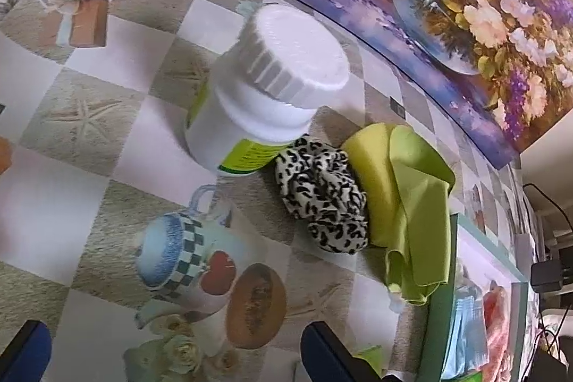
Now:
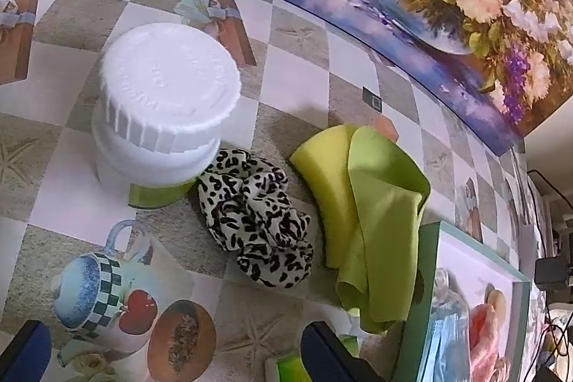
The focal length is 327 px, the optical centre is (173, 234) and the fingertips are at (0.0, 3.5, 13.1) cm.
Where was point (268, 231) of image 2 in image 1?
[340, 199]
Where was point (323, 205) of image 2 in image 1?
[368, 189]
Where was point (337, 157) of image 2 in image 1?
[380, 148]
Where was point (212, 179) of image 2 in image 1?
[289, 153]
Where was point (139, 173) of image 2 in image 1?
[257, 128]
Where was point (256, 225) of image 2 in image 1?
[328, 194]
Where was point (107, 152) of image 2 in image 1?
[229, 104]
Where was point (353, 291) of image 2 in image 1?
[401, 261]
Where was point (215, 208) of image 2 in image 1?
[291, 178]
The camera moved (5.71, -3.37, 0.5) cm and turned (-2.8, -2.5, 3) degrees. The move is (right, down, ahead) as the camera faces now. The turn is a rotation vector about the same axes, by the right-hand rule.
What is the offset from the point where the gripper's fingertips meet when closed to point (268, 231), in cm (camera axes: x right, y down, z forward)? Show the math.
Match in image 1: (340, 199)
Lens distortion: too large to triangulate
Depth by eye ≈ 16.7 cm
Right of the camera ≈ 5.0 cm
Down from the camera ≈ -0.1 cm
Offset = (right, down, depth) - fingertips = (5.0, -0.1, 16.7) - (0.0, 3.5, 13.1) = (5.0, -3.6, 3.6) cm
Would the fingertips close on that exact spot? no
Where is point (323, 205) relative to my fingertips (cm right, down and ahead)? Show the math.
Match in image 1: (368, 189)
Lens distortion: too large to triangulate
Depth by eye ≈ 20.2 cm
Right of the camera ≈ 10.0 cm
Down from the camera ≈ -2.0 cm
Offset = (right, down, depth) - fingertips = (10.0, -2.0, 20.2) - (0.0, 3.5, 13.1) = (10.0, -5.5, 7.1) cm
Would the fingertips close on that exact spot? no
